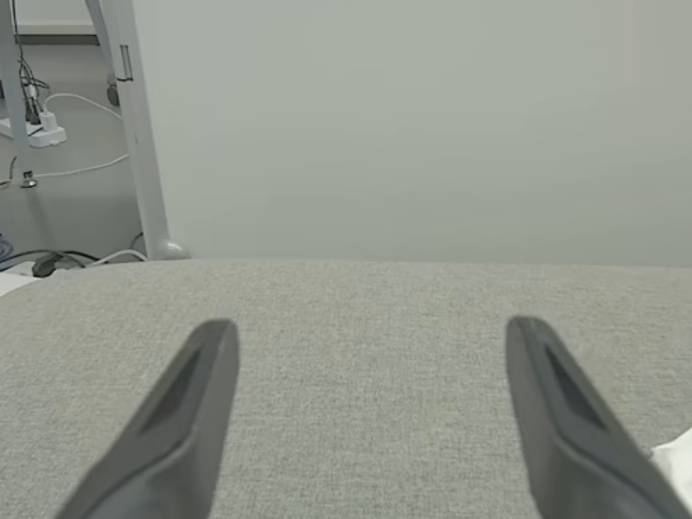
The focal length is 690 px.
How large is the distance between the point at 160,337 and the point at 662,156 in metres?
0.498

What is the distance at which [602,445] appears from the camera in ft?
0.257

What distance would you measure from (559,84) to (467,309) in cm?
31.4

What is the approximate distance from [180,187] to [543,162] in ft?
1.216

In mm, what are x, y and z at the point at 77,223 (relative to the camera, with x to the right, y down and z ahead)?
(-549, -74, 1389)

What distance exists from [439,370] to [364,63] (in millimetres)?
376

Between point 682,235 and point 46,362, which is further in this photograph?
point 682,235

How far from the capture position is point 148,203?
73.6 centimetres

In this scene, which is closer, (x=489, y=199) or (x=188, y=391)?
(x=188, y=391)

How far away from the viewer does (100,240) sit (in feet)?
4.319

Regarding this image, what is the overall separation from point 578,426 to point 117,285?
1.365 feet

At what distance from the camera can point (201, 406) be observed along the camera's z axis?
86mm

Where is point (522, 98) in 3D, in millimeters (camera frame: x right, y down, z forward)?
(162, -148, 633)

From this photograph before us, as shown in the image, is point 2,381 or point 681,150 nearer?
point 2,381

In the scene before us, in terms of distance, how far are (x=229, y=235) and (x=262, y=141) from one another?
11.6 cm

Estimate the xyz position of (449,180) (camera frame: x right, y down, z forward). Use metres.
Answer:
(0.101, -0.079, 0.679)

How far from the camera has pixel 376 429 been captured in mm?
309

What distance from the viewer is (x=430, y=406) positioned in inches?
12.60

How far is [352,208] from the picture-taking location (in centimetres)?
70.8

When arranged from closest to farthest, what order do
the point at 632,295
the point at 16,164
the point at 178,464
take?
the point at 178,464 < the point at 632,295 < the point at 16,164

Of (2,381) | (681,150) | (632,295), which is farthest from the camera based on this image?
(681,150)

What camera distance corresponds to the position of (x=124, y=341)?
387 millimetres

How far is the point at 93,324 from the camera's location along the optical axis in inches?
16.06
